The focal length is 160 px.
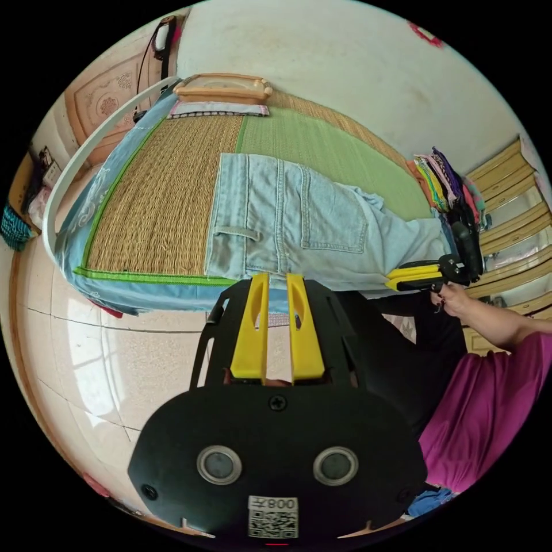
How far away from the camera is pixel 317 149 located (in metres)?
0.558

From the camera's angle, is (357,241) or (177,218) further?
(357,241)

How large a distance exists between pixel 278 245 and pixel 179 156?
0.431 meters

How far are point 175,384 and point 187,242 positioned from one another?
3.395 feet

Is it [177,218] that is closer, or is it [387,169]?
[177,218]

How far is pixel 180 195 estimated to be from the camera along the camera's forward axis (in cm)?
33.3

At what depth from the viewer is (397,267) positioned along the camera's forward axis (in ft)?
1.715

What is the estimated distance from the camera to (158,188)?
0.314 m

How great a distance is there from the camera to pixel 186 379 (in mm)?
841

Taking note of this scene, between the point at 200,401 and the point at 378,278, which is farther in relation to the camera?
the point at 378,278

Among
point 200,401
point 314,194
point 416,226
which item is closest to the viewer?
point 200,401

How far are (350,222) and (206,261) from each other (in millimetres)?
414

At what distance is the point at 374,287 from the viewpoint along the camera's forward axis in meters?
0.458

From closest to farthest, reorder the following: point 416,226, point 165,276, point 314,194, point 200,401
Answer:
point 200,401 < point 165,276 < point 314,194 < point 416,226

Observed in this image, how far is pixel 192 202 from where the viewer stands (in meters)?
0.340

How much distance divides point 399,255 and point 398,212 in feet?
1.088

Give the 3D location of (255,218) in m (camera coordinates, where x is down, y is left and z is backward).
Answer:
(-0.136, 0.050, -0.336)

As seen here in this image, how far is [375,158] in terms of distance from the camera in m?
0.756

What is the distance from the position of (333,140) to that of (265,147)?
0.464 meters

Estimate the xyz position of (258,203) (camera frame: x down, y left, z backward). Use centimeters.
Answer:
(-17.6, 4.4, -34.3)

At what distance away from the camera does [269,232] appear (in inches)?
13.62

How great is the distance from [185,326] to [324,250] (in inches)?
36.85

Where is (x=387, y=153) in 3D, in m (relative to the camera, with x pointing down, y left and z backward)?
(-1.046, -0.902, -0.890)
